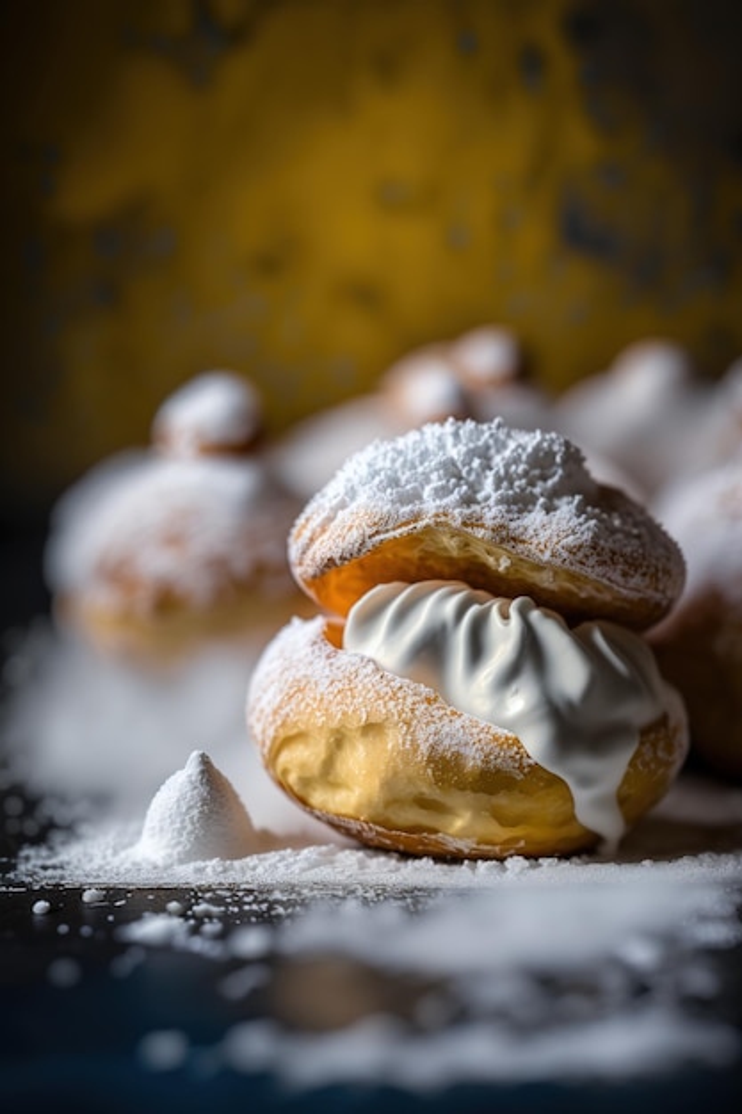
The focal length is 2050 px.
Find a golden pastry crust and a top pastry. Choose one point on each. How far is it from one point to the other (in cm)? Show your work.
Golden pastry crust: at (422, 758), depth ~ 35.9 cm
Top pastry: at (484, 525), depth ~ 36.4 cm
Difference in the image plane ~ 4.2 cm
Depth difference = 36.4 - 35.9 = 0.5 cm
Distance = sqrt(difference in the image plane**2 + depth difference**2) = sqrt(4.2**2 + 0.5**2) = 4.2 cm
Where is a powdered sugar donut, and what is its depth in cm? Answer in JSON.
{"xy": [472, 652], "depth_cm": 36.3}
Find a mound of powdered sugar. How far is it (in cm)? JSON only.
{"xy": [196, 817], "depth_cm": 37.1}
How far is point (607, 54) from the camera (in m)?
0.649
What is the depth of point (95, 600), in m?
0.540
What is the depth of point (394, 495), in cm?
36.9
